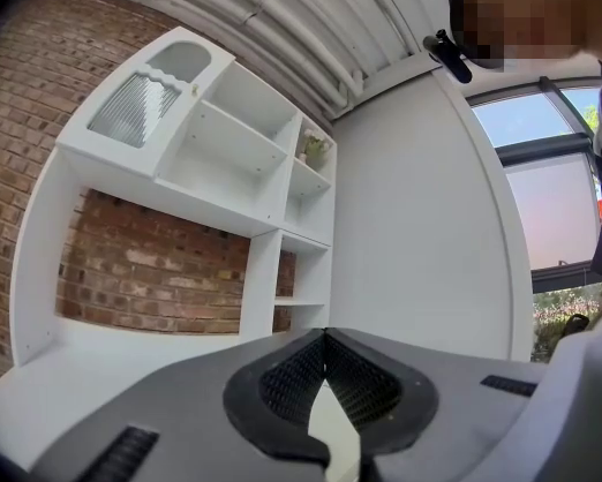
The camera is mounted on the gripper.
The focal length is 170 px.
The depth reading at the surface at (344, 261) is 1146mm.
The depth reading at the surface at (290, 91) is 1271mm.
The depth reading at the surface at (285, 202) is 667mm.
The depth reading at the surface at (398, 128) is 1059mm.
